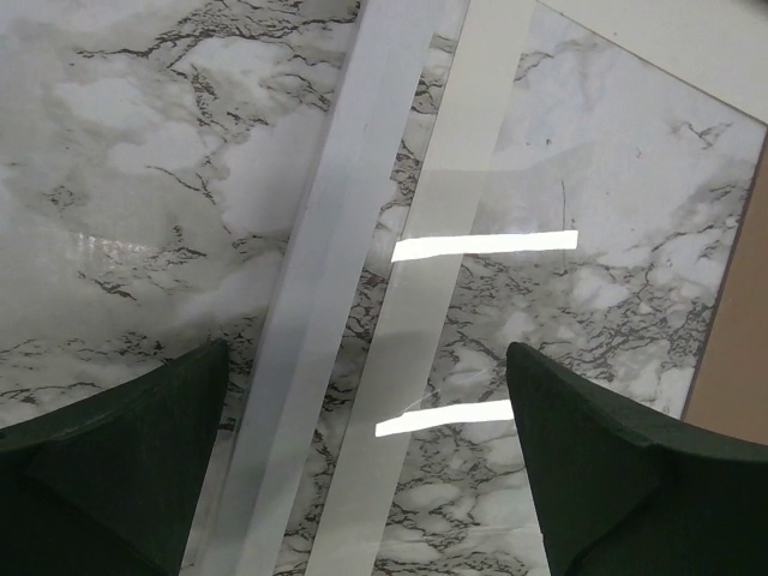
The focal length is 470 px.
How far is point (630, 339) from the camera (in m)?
0.202
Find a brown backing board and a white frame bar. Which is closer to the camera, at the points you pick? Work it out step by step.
Brown backing board: pixel (726, 402), depth ≈ 21.9 cm
White frame bar: pixel (331, 234), depth ≈ 16.0 cm
Compare the depths: 16.0 < 21.9
Closer to the camera: white frame bar
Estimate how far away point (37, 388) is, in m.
0.139
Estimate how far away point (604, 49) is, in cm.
18.5
